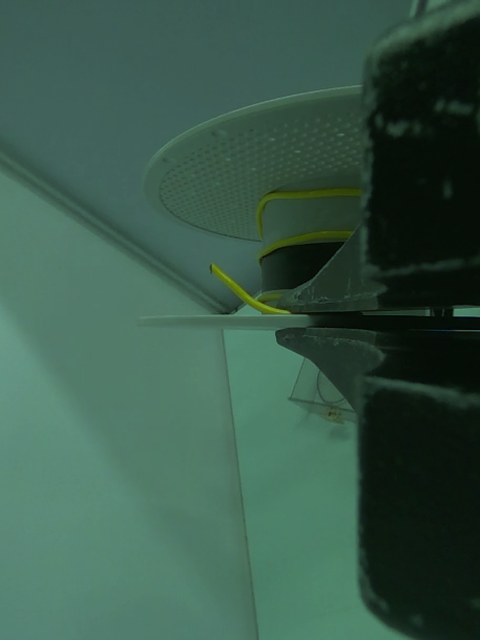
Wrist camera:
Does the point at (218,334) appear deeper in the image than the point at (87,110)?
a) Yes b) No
a
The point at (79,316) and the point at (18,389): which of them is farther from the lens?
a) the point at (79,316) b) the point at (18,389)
a
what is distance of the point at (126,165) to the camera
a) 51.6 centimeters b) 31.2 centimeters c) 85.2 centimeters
c
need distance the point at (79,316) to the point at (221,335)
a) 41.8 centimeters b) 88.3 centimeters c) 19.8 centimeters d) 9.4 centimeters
a
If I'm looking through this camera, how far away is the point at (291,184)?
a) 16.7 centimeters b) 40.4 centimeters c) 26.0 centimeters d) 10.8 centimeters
a
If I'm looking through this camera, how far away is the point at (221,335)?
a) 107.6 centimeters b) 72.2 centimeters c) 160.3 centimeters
a
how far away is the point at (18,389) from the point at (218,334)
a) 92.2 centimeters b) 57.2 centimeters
b
